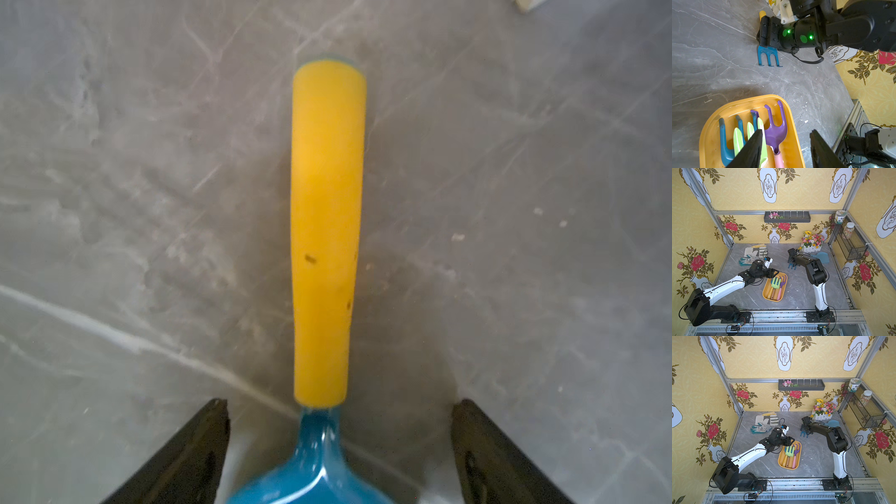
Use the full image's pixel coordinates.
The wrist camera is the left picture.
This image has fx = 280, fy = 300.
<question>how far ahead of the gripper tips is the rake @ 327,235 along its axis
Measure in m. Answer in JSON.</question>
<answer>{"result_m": 0.019}</answer>
